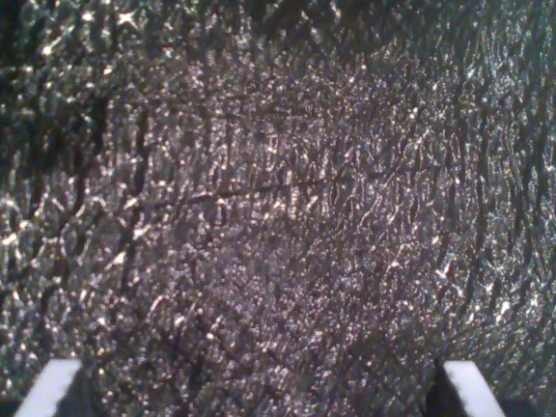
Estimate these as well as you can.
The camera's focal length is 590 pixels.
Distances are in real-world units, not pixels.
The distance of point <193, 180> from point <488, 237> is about 114mm.
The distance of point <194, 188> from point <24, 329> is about 64mm.
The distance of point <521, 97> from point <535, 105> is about 8mm.
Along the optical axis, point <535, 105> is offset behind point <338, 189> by 43mm.
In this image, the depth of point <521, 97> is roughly 247mm.
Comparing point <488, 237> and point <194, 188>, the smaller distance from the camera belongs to point <194, 188>.
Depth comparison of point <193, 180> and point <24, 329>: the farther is point <193, 180>.
